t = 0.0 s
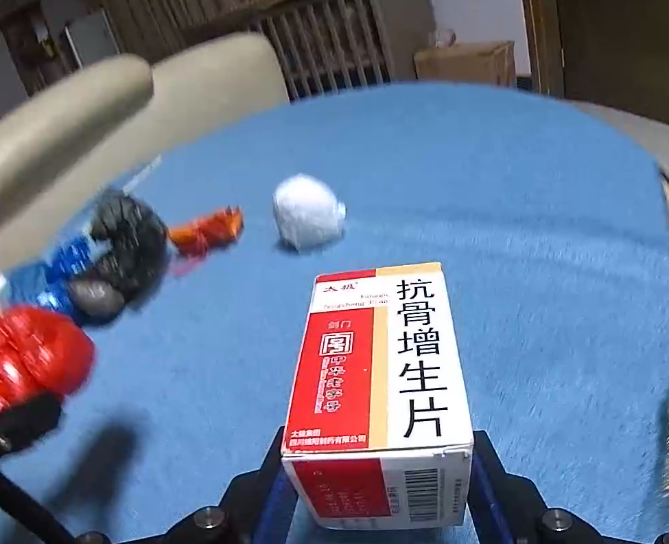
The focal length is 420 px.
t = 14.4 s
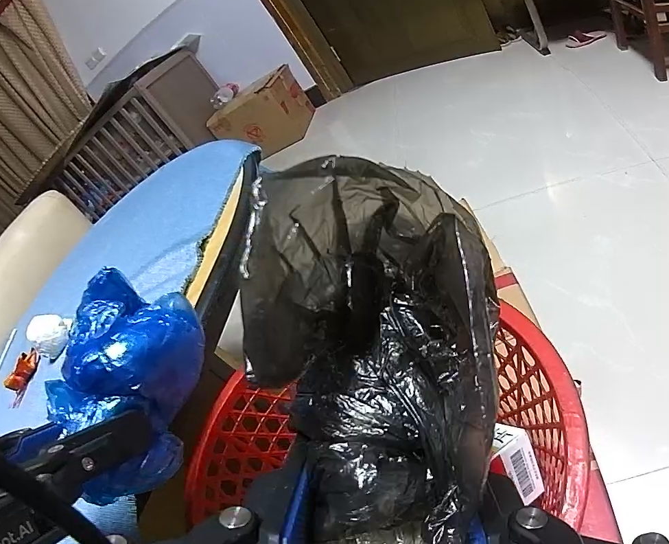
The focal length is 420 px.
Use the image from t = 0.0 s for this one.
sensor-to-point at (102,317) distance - 0.343 metres
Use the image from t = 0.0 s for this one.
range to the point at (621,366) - 0.169 metres
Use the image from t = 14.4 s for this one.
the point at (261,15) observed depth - 2.223 metres
